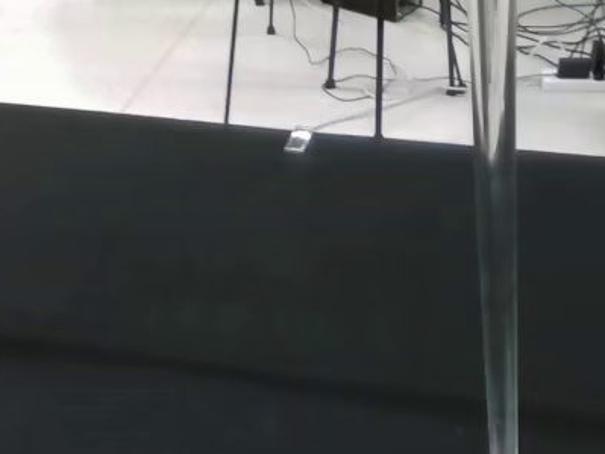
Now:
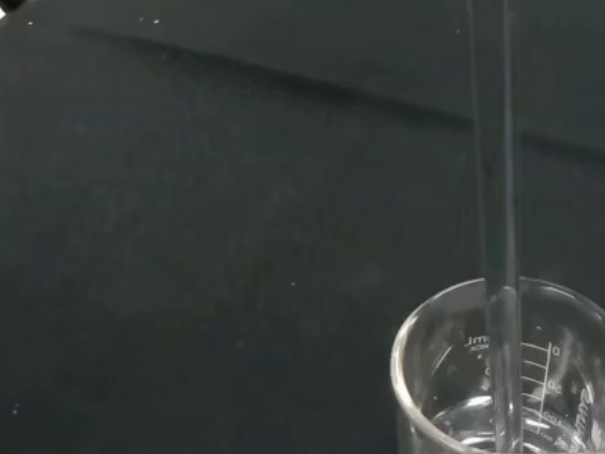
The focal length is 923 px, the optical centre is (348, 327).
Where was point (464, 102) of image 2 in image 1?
[127, 339]
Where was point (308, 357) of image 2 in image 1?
out of view
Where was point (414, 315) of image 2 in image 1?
out of view
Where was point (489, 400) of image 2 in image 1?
out of view
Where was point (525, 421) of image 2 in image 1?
out of view
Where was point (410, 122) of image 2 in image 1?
[85, 362]
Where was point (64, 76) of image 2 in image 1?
out of view
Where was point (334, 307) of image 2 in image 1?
out of view
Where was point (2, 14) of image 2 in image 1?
out of view
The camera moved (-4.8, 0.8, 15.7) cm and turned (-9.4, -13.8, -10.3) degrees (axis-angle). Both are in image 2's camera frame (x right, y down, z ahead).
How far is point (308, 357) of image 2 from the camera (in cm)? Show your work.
Same point in image 1: out of view, so can't triangulate
Depth by eye ≈ 38.5 cm
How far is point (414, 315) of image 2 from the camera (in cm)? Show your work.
Same point in image 1: out of view, so can't triangulate
Depth by eye ≈ 26.9 cm
